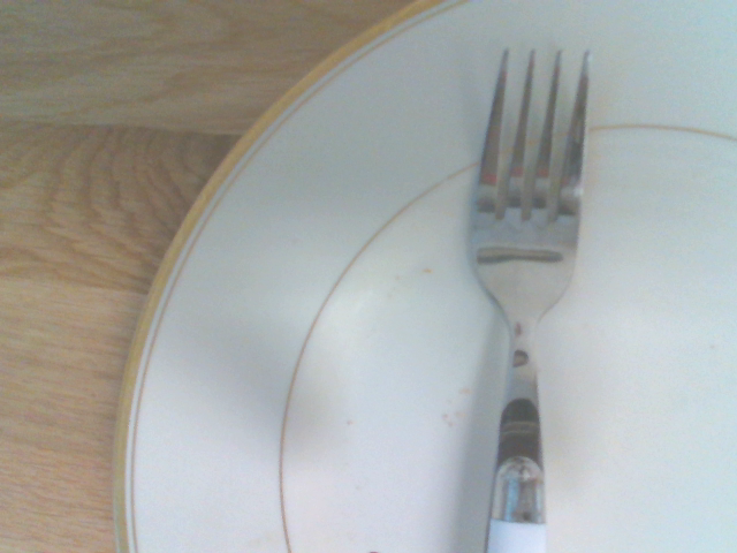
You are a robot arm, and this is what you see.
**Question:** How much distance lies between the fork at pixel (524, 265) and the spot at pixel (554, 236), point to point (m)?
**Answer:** About 0.010 metres apart.

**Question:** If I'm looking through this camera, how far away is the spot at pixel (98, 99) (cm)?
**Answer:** The spot at pixel (98, 99) sits about 22.2 centimetres away.

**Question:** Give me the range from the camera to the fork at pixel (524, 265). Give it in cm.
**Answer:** I'd say 17.8 centimetres.

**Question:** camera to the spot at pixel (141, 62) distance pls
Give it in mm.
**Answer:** I'd estimate 220 millimetres.

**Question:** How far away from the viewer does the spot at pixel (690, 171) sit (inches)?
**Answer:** About 6.8 inches from the camera.

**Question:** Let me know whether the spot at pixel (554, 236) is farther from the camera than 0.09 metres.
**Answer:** yep

